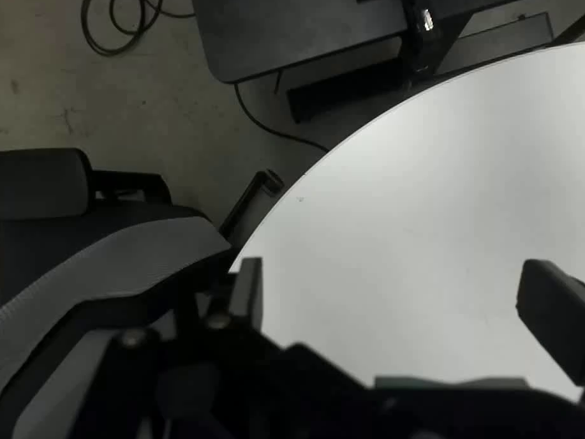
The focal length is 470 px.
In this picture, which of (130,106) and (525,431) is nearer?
(525,431)

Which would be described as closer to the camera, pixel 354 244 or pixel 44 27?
pixel 354 244

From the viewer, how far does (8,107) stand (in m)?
1.334

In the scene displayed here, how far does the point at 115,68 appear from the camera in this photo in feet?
4.263

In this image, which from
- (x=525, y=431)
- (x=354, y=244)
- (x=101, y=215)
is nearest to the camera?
(x=525, y=431)

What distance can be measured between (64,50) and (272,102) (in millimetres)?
596

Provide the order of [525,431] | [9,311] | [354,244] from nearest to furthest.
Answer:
[525,431], [9,311], [354,244]

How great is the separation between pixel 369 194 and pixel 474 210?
0.345ft

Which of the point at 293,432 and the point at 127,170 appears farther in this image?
the point at 127,170

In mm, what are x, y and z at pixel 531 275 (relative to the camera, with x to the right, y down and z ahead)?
(79, 18, 153)

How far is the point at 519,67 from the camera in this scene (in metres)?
0.449

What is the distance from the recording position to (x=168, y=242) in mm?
616

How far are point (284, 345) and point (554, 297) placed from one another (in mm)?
395

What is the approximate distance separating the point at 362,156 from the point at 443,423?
1.368ft

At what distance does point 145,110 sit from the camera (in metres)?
1.297

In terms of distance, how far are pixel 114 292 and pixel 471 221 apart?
35.3 cm

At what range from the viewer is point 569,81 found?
17.36 inches

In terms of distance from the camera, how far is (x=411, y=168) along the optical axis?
47.3 centimetres

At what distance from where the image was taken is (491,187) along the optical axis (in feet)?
1.510

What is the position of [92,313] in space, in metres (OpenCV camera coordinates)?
(-0.165, 0.078, 0.390)

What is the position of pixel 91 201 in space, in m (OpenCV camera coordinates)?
(-0.284, -0.025, 0.669)

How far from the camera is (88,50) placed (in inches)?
51.27

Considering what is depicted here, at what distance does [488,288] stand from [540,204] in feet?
0.314
